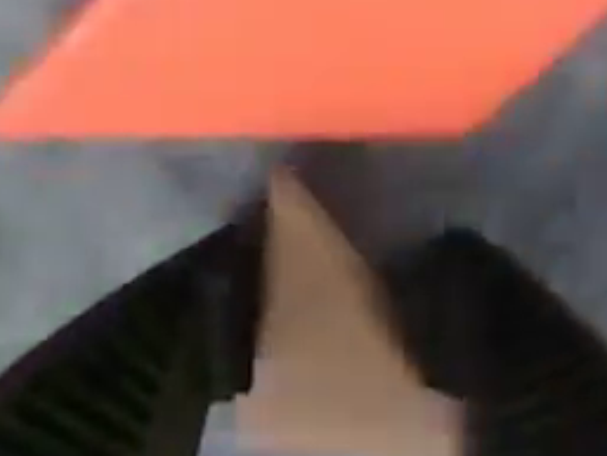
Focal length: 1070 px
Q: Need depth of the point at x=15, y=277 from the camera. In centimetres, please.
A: Approximately 12.4 cm.
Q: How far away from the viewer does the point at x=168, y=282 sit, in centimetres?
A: The depth is 11.2 cm.
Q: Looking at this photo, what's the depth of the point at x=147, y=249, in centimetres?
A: Maybe 12.3 cm.
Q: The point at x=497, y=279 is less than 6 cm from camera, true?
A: No.
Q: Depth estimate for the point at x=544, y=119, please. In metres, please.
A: About 0.117 m.
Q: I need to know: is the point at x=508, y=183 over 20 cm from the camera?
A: No.
